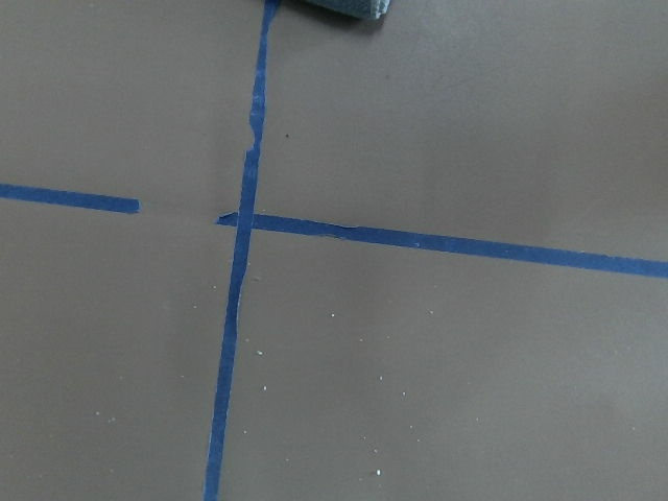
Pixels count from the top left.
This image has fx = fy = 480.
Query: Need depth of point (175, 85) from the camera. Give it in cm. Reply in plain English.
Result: From the viewpoint of this photo, point (175, 85) is 31.8 cm away.
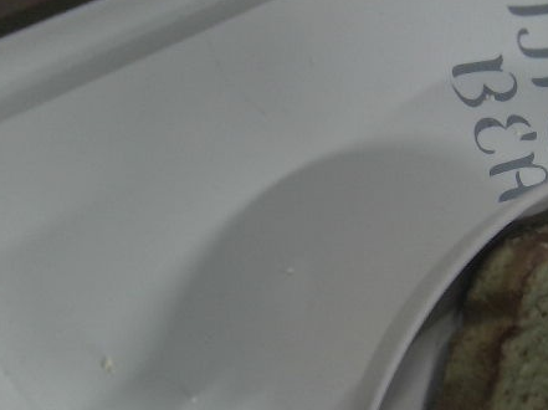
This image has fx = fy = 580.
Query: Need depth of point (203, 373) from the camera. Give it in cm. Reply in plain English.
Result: From the viewpoint of this photo, point (203, 373) is 16.8 cm away.
